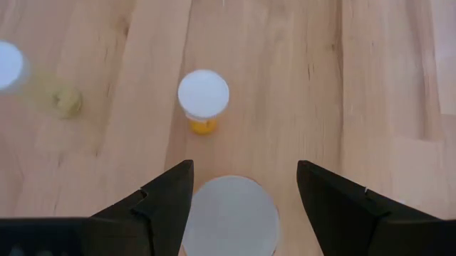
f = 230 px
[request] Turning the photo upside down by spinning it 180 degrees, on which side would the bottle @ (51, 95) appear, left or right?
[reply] Right.
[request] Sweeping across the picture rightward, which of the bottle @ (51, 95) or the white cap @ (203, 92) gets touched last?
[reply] The white cap.
